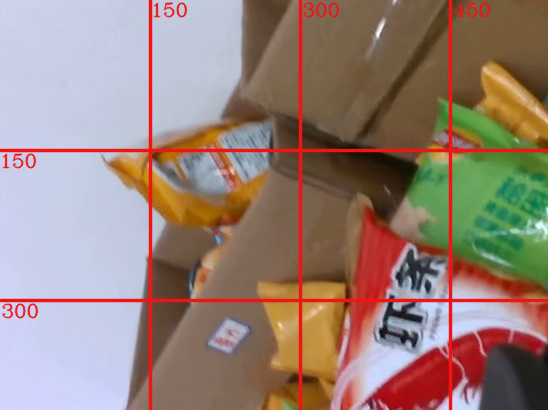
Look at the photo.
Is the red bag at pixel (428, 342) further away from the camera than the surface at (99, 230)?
No
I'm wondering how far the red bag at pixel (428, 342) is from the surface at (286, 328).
About 18.2 centimeters
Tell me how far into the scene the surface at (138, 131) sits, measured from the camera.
About 72.1 centimeters
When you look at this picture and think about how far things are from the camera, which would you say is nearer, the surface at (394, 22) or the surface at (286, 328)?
The surface at (394, 22)
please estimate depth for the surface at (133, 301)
About 85.1 centimeters
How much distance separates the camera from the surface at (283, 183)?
About 50.9 centimeters
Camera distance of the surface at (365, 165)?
About 54.9 centimeters
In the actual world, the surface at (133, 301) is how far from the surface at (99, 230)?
About 11.0 centimeters
